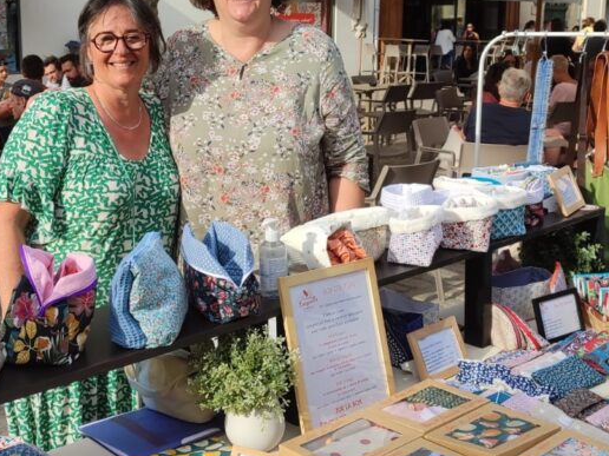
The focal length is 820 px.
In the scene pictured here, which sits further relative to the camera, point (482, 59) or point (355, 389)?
point (482, 59)

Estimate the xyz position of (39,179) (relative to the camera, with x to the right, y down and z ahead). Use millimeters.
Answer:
(-649, -119, 1969)

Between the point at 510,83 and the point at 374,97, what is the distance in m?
8.60

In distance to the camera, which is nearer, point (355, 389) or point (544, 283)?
point (355, 389)

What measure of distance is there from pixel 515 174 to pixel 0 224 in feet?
5.70

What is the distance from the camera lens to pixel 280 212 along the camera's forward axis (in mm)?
2287

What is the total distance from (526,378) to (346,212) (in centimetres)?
67

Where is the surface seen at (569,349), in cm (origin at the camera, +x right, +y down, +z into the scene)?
(80, 37, 255)

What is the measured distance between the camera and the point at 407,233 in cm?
222

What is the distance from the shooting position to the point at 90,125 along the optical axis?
2013mm

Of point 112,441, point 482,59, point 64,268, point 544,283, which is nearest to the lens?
point 64,268

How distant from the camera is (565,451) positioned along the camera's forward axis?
1.87 metres

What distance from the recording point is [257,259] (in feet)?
6.51

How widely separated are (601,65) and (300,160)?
173cm

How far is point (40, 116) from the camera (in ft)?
6.48

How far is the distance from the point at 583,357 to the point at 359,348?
81cm

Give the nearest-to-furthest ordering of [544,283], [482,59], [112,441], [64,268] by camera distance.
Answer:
[64,268], [112,441], [544,283], [482,59]

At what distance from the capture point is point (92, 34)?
199 cm

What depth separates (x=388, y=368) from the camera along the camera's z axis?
2.11 m

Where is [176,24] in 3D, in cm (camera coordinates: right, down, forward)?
(-245, -390, 1529)

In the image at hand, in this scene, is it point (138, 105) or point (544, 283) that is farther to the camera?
point (544, 283)

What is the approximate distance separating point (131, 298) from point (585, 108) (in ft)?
8.00

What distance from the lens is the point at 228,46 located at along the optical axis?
2.32 meters
